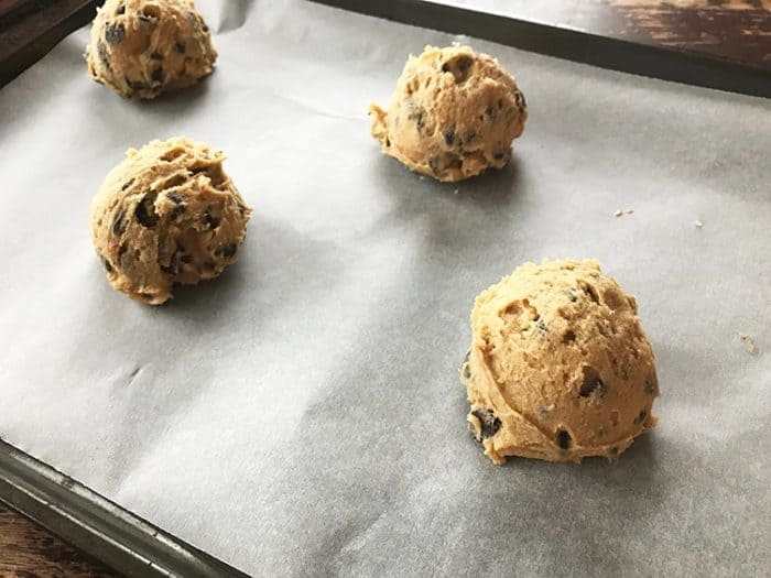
Query: I'm about to grab the cookie dough ball at 557,364. How wide is it (inches)? Just the number.
Result: 2.0
